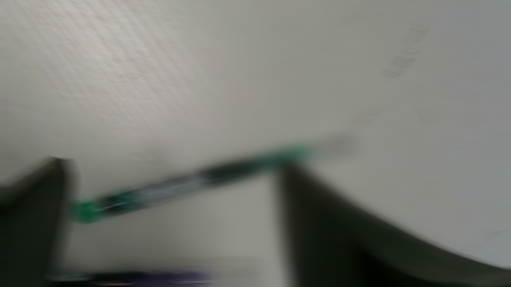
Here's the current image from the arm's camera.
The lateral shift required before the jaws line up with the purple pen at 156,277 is 1.1 centimetres left.
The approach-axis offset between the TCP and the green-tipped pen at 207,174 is 4.4 centimetres.
